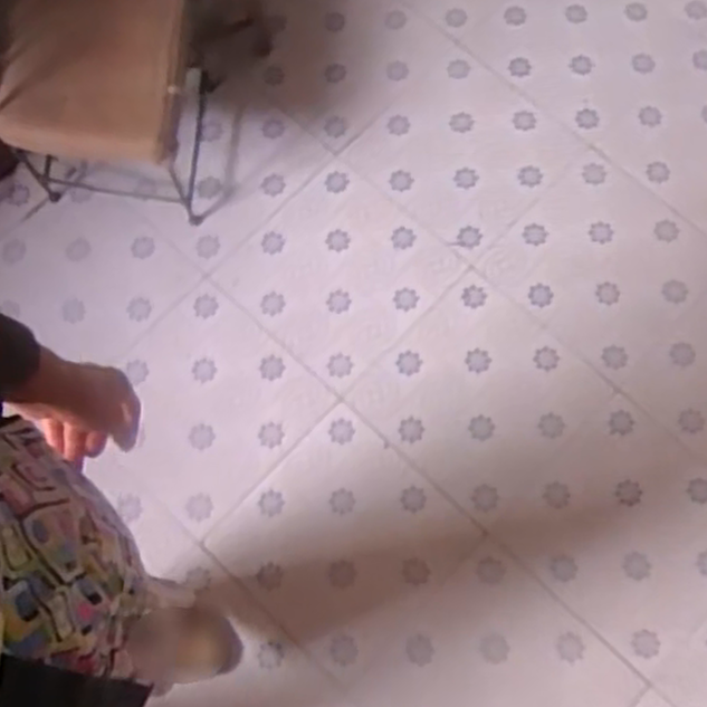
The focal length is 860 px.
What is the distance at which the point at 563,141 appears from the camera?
1392 millimetres

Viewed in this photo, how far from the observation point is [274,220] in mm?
1373

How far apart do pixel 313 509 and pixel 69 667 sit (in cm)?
81.5

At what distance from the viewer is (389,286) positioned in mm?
1325

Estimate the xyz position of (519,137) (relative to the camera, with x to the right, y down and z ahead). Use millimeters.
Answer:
(271, -350, 1394)

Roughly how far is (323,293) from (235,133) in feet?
1.048

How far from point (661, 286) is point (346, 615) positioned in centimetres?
68.5

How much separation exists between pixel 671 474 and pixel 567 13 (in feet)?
2.629

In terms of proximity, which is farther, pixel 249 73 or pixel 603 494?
pixel 249 73

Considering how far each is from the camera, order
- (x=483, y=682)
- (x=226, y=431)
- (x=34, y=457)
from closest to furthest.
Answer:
1. (x=34, y=457)
2. (x=483, y=682)
3. (x=226, y=431)

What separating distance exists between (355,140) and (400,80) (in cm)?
14.3

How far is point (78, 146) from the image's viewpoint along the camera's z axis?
3.871 ft

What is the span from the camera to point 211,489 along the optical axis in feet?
4.119

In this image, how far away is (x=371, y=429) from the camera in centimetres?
126.3

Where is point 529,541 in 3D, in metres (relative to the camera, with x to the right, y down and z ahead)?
(0.246, 0.261, 1.182)

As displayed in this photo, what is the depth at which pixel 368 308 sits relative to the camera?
1.320m

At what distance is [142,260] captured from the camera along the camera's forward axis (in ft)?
4.491

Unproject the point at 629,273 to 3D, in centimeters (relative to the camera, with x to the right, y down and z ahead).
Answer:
(42.8, -12.5, 132.2)

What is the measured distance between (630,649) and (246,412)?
63.5cm

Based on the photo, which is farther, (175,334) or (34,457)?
(175,334)

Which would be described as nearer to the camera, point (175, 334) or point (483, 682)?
point (483, 682)

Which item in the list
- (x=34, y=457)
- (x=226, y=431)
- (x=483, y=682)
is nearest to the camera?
(x=34, y=457)

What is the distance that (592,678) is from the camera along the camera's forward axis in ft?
3.718
